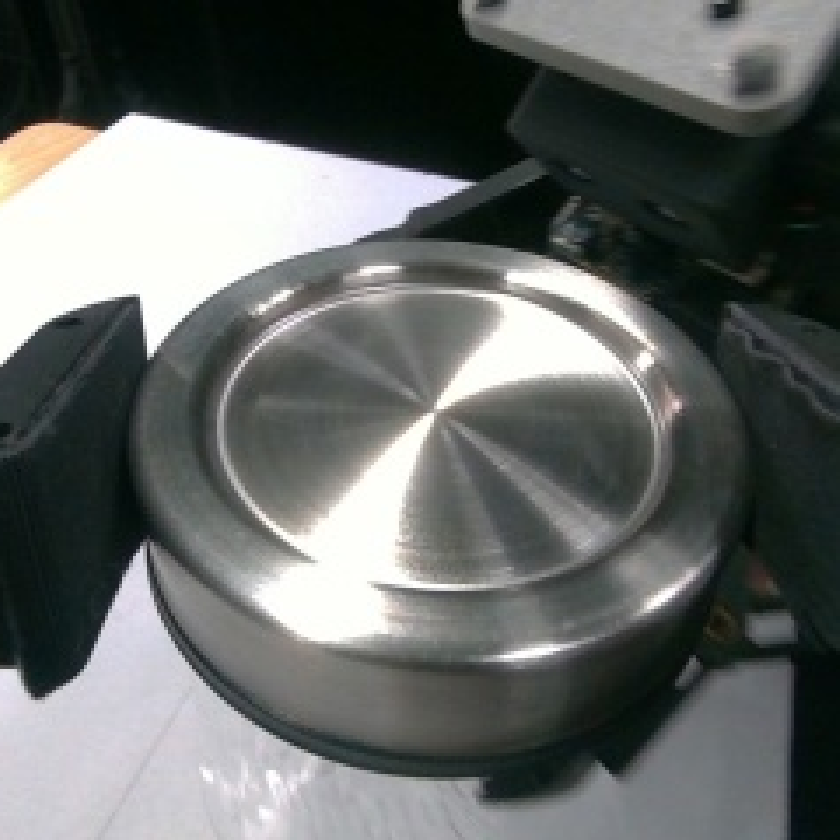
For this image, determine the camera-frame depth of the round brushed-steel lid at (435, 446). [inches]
~3.7 inches.
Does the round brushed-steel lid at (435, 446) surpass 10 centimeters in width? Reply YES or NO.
NO.
